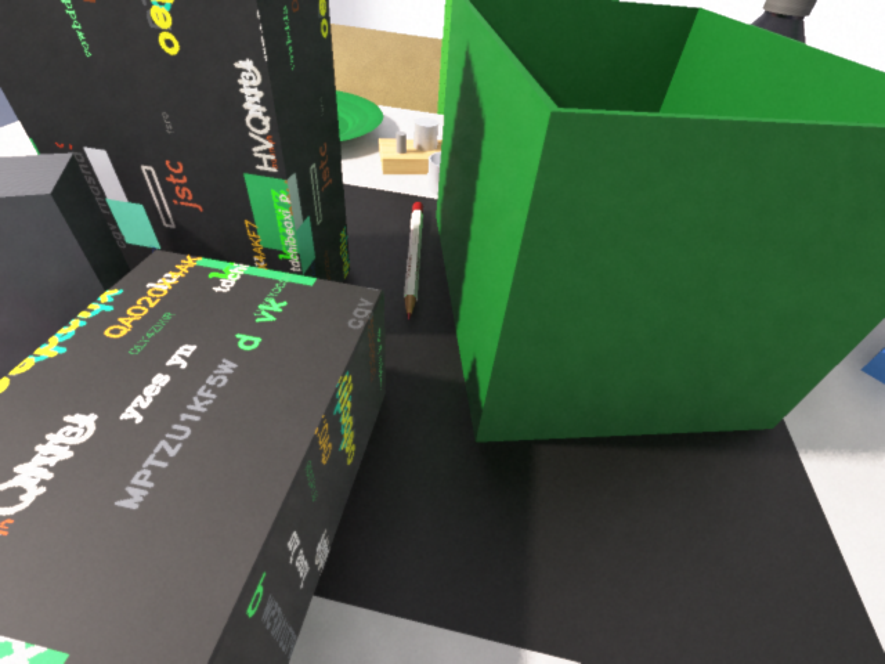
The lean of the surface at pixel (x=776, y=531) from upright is 90 degrees.
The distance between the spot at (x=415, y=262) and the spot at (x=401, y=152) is 0.15 m.
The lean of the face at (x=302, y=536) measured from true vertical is 0 degrees.
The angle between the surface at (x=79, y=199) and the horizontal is 90 degrees.
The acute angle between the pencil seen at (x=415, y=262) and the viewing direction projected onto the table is 4 degrees.
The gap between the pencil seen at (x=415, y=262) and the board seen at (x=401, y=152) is 0.06 m.
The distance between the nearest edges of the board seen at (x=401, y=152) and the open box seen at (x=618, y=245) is 0.07 m.
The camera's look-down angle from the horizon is 44 degrees.
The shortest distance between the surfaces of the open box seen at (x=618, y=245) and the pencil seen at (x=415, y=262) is 0.01 m.
